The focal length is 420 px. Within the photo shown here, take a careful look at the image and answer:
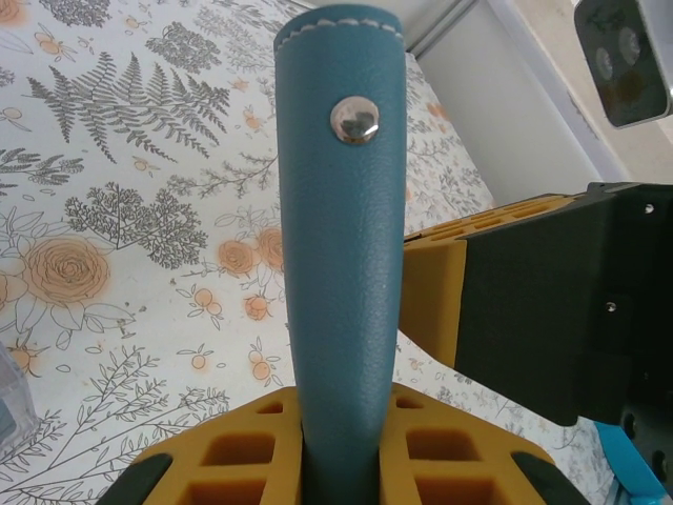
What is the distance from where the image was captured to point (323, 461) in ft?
0.207

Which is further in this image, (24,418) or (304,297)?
(24,418)

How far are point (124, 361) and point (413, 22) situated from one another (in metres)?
0.762

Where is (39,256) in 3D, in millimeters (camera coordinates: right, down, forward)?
(-157, 2, 219)

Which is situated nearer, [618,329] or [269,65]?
[618,329]

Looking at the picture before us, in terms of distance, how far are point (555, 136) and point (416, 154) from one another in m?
0.297

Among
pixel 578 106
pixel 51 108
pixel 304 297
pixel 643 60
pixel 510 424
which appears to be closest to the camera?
pixel 304 297

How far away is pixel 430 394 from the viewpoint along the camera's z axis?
0.367 meters

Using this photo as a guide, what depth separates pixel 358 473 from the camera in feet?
0.207

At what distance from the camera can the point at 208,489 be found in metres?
0.059

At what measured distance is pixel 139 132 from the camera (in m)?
0.295

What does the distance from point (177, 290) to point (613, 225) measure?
0.767 ft

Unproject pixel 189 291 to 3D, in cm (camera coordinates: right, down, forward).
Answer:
(-9.1, 2.5, 26.6)

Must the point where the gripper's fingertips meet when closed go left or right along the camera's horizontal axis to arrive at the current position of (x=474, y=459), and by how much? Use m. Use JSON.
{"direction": "right", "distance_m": 0.020}

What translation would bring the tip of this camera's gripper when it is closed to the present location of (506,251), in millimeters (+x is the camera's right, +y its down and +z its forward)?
(42, -35, 9)

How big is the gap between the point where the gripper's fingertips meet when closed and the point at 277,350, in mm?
201

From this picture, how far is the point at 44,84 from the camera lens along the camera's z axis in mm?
265

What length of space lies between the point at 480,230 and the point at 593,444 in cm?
56.2

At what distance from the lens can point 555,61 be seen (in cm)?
68.1

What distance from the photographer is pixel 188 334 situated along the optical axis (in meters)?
0.253

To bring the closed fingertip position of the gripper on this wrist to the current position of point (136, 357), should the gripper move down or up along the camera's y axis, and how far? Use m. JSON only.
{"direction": "down", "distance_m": 0.023}

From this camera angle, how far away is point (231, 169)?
1.103ft

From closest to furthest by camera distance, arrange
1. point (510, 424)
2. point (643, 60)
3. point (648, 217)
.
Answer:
point (648, 217) < point (643, 60) < point (510, 424)

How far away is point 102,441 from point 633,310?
22.5 centimetres

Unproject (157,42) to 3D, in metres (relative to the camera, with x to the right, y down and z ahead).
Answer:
(-0.148, -0.178, 0.347)

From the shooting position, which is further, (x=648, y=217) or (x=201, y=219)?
(x=201, y=219)

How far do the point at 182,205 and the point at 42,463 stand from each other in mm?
169
